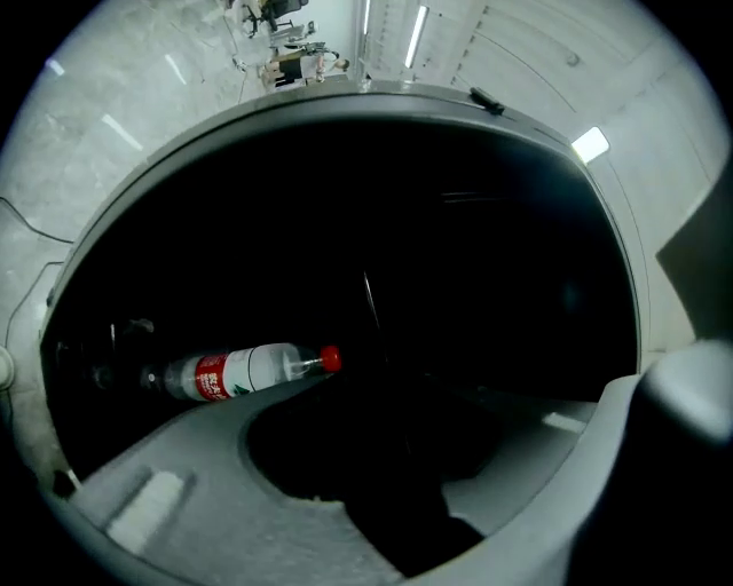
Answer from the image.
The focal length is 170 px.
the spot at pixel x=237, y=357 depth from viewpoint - 0.16 m.
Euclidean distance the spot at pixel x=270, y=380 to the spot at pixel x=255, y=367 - 0.02 m.
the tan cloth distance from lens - Not in view.
